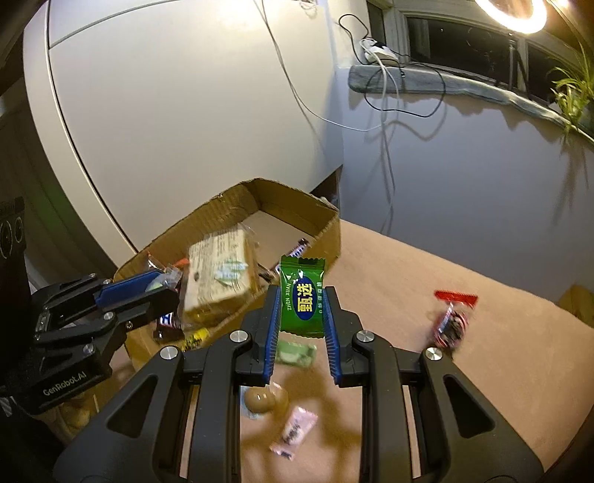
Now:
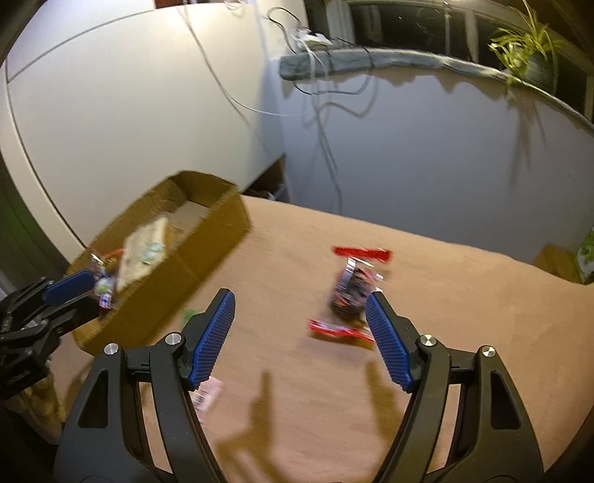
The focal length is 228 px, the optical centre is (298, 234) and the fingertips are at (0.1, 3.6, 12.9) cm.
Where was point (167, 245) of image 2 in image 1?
[249, 264]
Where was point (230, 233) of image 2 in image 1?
[324, 260]
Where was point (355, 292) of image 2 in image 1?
[452, 334]
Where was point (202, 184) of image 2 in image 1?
[285, 197]
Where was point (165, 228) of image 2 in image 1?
[245, 243]
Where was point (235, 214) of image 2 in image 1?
[332, 241]
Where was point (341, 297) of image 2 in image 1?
[441, 339]
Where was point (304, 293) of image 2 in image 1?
[399, 330]
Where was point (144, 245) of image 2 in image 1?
[220, 261]
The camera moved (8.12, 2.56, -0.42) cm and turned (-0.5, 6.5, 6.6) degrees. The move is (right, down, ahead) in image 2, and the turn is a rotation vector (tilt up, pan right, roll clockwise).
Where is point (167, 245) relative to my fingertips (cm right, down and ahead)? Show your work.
Match in image 1: (249, 264)
Lens distortion: too large to triangulate
Estimated depth ≈ 24.0 cm
Right of the camera ≈ -15.6 cm
Down from the camera ≈ 1.4 cm
From the fingertips = (right, down, depth) − fingertips = (-15.6, 1.4, 24.0) − (0.1, 3.6, 12.9) = (-15.7, -2.2, 11.1) cm
Would the fingertips close on that exact spot? no
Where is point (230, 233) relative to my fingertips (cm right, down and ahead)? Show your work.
Match in image 1: (324, 260)
Lens distortion: small
With the camera's turn undone = (324, 260) rotated by (0.5, -6.5, -6.6) degrees = (301, 256)
Parallax in x = 301 − 230 = 71 px
Pixels from centre = 301 − 298 = 3 px
Depth = (focal length × move right − pixels from centre × move ahead) / parallax = (228 × 8.12 − 3 × (-0.42)) / 71 = (1851.36 − (-1.26)) / 71 = 1852.62 / 71 = 26.1 cm
Right of the camera ≈ -8.0 cm
Down from the camera ≈ 0.0 cm
From the fingertips = (right, down, depth) − fingertips = (-8.0, 0.0, 26.1) − (0.1, 3.6, 12.9) = (-8.1, -3.6, 13.2) cm
Would the fingertips close on that exact spot? no
